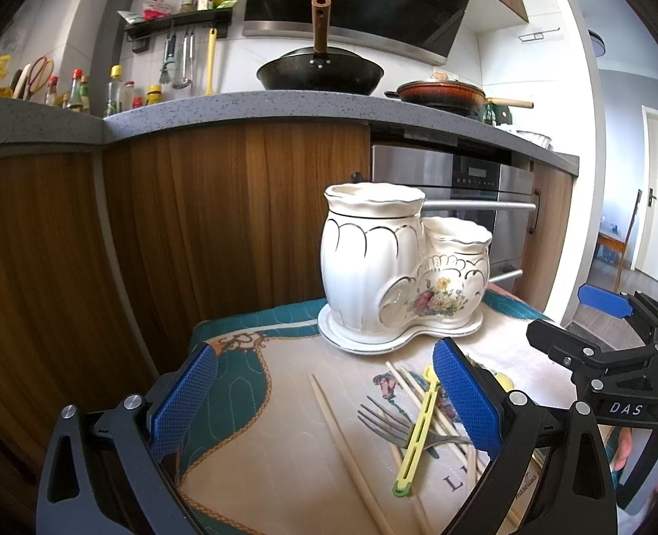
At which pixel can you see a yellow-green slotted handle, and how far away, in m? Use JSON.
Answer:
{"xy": [418, 439], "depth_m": 0.152}

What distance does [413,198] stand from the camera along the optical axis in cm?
19.3

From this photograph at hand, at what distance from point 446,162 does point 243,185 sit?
0.416 meters

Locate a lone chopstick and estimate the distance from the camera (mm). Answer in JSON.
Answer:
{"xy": [348, 452], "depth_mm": 156}

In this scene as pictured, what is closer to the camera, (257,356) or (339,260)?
(339,260)

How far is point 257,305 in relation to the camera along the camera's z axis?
0.483 meters

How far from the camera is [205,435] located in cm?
15.8

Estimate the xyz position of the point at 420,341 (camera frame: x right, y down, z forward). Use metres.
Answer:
(0.098, 0.079, 0.269)

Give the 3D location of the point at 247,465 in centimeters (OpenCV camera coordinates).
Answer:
(-5.5, 13.5, 14.1)

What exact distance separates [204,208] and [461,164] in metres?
0.534

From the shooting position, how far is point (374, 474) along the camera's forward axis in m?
0.139

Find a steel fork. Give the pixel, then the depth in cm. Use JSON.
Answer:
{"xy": [396, 425], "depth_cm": 17.6}

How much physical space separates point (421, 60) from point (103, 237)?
4.447 feet

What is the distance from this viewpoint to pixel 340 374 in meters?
0.231

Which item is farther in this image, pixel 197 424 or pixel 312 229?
pixel 312 229

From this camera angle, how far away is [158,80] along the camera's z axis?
622 mm

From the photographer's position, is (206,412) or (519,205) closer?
(206,412)

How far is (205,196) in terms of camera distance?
38.3cm

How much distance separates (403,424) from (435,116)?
19.89 inches

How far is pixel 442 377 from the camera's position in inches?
3.91
